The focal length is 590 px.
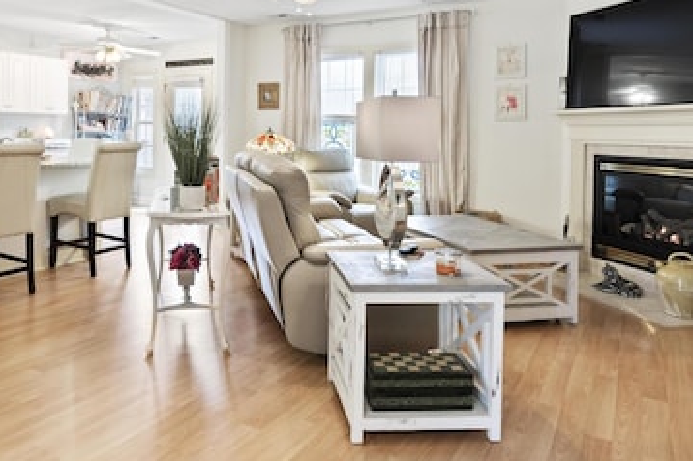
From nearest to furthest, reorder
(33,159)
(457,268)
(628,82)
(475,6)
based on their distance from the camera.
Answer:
(457,268) < (33,159) < (628,82) < (475,6)

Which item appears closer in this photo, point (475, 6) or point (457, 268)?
point (457, 268)

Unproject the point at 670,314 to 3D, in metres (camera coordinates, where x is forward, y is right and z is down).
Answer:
(4.18, 2.01, 0.50)

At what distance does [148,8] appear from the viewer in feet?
18.8

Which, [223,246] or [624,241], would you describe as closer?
[223,246]

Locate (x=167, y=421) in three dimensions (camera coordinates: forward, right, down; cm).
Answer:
(236, -72, 75)

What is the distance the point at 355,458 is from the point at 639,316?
2.61m

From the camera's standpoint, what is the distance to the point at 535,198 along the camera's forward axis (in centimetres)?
573

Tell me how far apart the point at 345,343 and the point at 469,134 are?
3.88m

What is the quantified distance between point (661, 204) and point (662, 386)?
7.11 ft

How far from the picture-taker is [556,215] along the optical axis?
5.69m

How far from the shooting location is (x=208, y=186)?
3.09 meters

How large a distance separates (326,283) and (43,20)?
5.35 metres

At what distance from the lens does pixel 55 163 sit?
423 cm

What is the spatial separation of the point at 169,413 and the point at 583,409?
1.72 meters

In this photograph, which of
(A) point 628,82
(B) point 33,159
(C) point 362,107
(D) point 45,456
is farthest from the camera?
(A) point 628,82

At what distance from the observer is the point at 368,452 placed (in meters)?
2.28

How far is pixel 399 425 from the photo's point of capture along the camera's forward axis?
2355 millimetres

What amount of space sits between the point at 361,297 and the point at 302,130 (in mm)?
4415

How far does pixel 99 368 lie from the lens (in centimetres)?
278

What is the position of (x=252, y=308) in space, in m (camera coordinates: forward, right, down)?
(3.85, -0.62, 0.50)

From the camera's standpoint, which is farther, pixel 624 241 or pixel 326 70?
pixel 326 70

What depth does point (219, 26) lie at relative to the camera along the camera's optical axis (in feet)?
21.0
